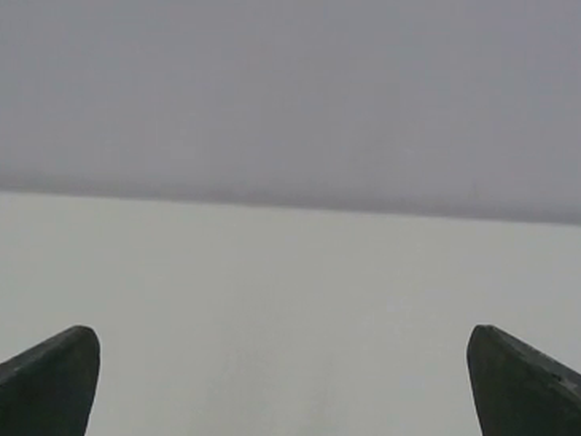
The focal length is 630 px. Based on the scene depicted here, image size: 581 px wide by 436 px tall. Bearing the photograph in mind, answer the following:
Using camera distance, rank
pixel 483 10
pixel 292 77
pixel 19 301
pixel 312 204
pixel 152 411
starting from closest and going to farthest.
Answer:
pixel 483 10 < pixel 152 411 < pixel 292 77 < pixel 19 301 < pixel 312 204

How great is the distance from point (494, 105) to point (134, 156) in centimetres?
32.0

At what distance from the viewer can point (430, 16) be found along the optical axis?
0.438 m

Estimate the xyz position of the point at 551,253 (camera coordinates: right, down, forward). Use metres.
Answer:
(0.225, 0.031, 0.533)

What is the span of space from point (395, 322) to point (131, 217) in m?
0.272

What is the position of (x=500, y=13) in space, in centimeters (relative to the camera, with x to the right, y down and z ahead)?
(14.3, -13.8, 42.8)

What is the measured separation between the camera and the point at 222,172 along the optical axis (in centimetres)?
58.2

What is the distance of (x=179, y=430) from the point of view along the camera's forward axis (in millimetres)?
445

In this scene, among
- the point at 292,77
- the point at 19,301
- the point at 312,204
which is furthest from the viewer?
the point at 312,204

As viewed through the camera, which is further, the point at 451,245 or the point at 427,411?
the point at 451,245

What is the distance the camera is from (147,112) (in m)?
0.544

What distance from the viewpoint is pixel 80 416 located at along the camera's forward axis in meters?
0.136

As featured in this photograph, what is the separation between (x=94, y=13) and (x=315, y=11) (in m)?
0.169

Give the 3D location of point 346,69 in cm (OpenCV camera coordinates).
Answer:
(4.2, -11.2, 48.0)

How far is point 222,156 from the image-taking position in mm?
567

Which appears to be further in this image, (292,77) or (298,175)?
(298,175)

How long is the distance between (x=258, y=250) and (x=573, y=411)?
471 millimetres

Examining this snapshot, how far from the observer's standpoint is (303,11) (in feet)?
1.482

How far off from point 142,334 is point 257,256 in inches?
4.73

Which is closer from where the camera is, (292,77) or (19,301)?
(292,77)

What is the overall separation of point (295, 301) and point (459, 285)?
137 millimetres

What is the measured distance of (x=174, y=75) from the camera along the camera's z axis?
0.511m

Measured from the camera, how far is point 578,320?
0.485m
